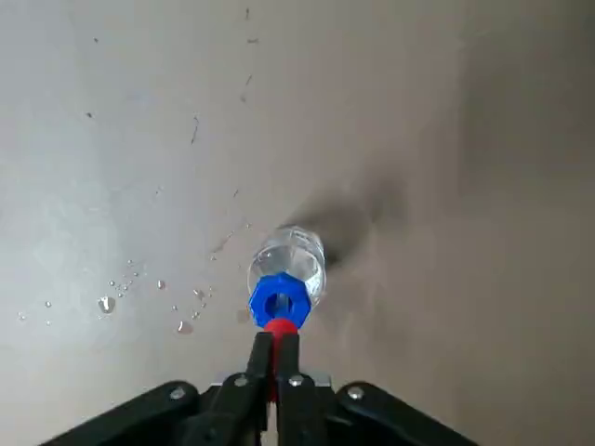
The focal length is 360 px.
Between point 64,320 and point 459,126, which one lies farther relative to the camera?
point 64,320

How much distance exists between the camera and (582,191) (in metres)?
0.295

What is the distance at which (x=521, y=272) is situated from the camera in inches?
12.41

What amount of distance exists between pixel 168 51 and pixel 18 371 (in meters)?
0.338

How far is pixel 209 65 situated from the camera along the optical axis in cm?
27.5

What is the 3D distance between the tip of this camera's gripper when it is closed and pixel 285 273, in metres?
0.065

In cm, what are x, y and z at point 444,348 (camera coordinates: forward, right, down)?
(33.7, 13.7, 11.7)

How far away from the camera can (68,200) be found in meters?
0.306

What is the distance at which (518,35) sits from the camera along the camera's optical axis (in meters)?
0.266

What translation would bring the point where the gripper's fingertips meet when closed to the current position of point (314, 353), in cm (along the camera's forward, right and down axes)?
(18.5, 2.4, 6.8)

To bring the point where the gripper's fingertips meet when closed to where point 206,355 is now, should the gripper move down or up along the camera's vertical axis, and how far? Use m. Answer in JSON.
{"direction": "down", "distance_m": 0.071}

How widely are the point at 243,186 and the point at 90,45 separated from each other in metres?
0.157

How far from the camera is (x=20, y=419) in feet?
1.204

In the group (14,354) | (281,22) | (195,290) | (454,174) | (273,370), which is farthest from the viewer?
(14,354)

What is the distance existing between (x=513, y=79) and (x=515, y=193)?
9.0cm

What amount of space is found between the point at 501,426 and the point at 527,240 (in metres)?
0.198

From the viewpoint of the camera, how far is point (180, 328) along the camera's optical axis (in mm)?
336

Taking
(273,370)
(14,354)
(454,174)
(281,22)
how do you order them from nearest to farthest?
(273,370)
(281,22)
(454,174)
(14,354)

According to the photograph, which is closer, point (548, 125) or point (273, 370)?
point (273, 370)

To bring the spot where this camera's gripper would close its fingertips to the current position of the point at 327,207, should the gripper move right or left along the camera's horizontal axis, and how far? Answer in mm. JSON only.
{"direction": "right", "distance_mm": 33}

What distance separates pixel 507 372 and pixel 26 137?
1.563ft

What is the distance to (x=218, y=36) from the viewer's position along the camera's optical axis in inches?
10.62

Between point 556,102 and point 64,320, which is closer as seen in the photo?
point 556,102

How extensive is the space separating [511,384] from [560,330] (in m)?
0.069

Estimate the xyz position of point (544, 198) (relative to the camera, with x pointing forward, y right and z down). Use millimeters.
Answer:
(297, 205, -22)

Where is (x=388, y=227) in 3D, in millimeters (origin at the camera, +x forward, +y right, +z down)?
(306, 76, 2)

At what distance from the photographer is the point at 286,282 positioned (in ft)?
0.673
